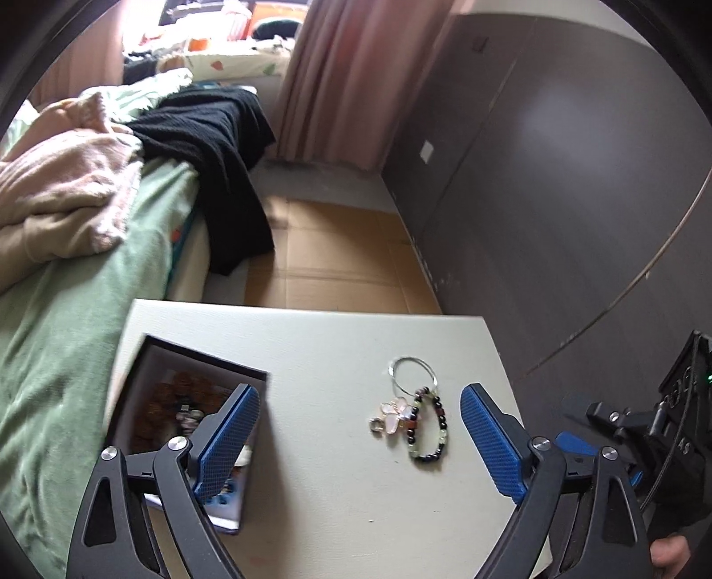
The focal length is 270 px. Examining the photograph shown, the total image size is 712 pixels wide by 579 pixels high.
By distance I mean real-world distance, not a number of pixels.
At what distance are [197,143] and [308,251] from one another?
59.4 cm

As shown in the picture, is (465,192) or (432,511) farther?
(465,192)

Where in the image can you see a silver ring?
(413,374)

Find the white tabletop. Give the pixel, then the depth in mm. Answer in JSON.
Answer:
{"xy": [321, 339], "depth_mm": 268}

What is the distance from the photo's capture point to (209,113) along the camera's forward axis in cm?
55.1

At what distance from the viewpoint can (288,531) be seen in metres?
0.153

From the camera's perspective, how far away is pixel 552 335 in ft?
1.773

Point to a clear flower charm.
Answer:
(395,412)

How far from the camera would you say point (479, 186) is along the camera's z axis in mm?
782

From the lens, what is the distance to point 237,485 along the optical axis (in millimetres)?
159

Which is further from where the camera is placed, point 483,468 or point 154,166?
point 154,166

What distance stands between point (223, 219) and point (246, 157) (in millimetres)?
407

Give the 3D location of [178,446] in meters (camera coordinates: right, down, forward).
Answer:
(-0.055, 0.042, 0.063)

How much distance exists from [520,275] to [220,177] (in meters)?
0.783

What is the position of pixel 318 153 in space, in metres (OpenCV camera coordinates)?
(-0.218, -0.859, 1.328)

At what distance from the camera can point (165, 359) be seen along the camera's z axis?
0.548 ft

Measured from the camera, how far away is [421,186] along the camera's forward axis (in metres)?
1.127

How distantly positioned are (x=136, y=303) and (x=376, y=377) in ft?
0.867

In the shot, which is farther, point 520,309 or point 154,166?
point 520,309

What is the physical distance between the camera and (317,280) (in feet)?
2.977
